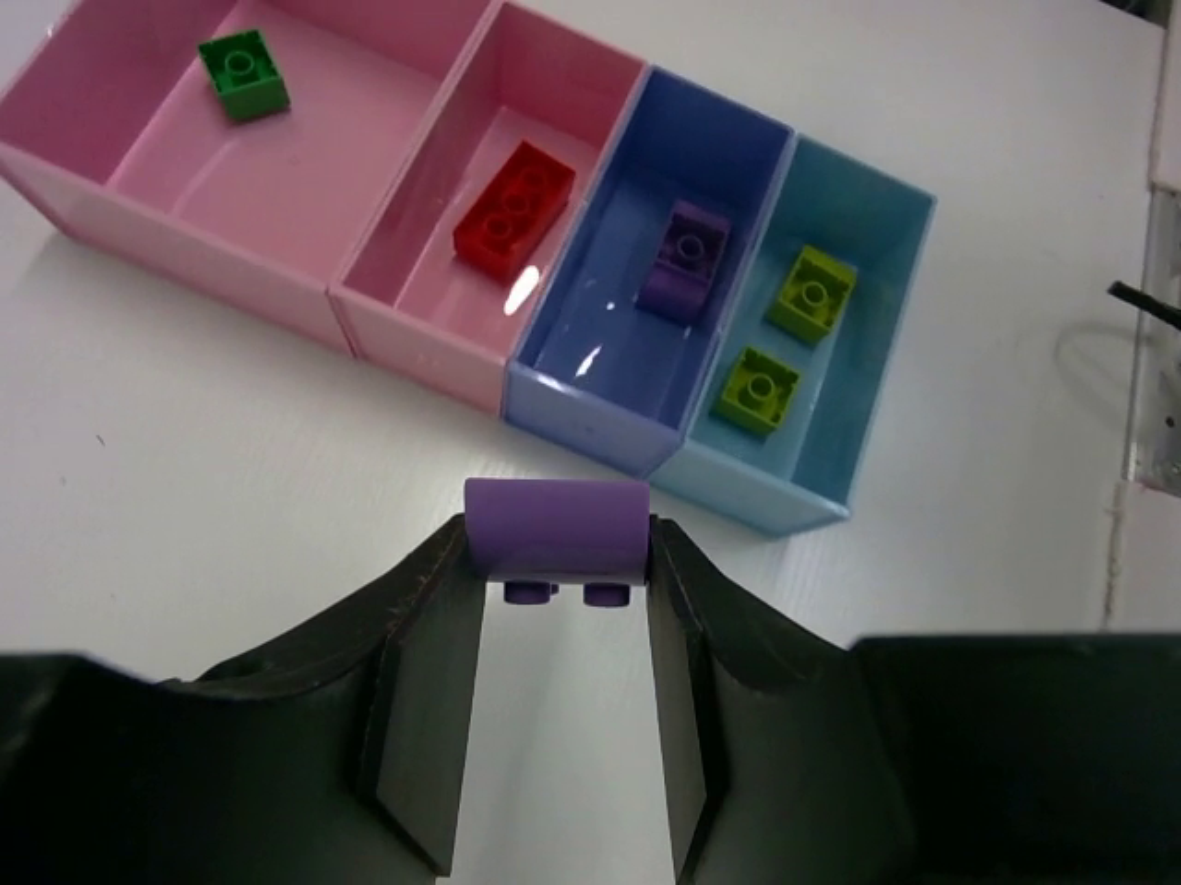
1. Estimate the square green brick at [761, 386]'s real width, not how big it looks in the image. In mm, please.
31 millimeters.
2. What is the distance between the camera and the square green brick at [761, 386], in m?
0.356 meters.
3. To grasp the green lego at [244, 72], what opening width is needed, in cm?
3.1 centimeters.
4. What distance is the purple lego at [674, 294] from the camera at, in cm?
35.6 centimeters.
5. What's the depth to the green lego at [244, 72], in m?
0.348 meters.
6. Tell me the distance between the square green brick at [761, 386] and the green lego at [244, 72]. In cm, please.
29.4 centimeters.
